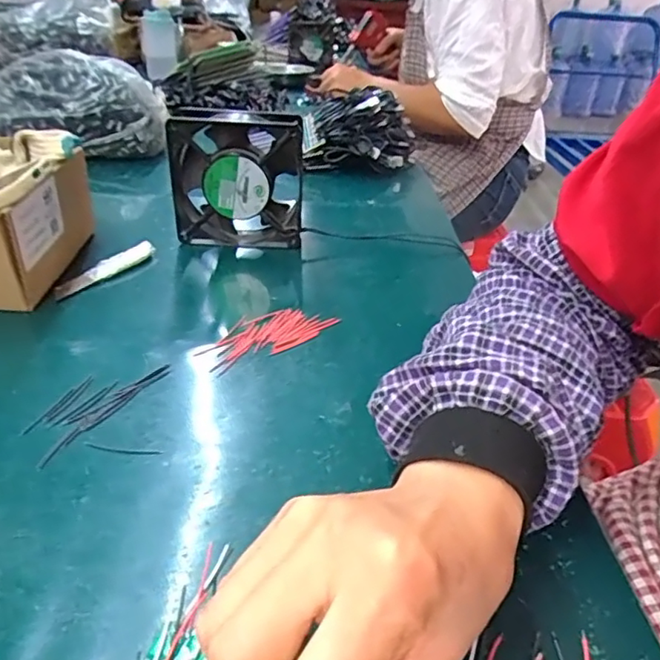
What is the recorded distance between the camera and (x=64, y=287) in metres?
0.475

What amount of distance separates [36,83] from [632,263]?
726mm

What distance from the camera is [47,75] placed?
27.97 inches

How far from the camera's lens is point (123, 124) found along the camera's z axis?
75.4 centimetres

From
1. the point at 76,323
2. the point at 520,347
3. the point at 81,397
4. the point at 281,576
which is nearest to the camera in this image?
the point at 281,576

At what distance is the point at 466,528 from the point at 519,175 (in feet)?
3.581

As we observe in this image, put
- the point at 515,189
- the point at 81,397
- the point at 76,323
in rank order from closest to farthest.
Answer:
the point at 81,397, the point at 76,323, the point at 515,189

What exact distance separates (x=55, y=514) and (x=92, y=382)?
0.347ft

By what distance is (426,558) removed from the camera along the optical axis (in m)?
0.169

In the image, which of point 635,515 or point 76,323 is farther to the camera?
point 76,323

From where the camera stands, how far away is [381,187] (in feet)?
2.433

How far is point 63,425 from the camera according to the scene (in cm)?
34.5

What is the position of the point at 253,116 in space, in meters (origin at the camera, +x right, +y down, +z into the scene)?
(-0.070, -0.197, 0.524)

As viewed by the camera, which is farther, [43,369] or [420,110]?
[420,110]

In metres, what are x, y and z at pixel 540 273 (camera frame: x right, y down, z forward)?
(0.125, -0.034, 0.338)

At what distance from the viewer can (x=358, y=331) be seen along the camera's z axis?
44.5 cm

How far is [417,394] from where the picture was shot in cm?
28.4

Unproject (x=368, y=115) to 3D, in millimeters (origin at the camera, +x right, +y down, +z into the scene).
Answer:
(51, -282, 746)

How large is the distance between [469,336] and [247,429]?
14.5 cm

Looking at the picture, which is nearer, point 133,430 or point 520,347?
point 520,347

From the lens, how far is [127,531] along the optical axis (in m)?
0.283

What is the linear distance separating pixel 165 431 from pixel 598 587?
0.800 ft

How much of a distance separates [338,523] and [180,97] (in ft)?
3.614
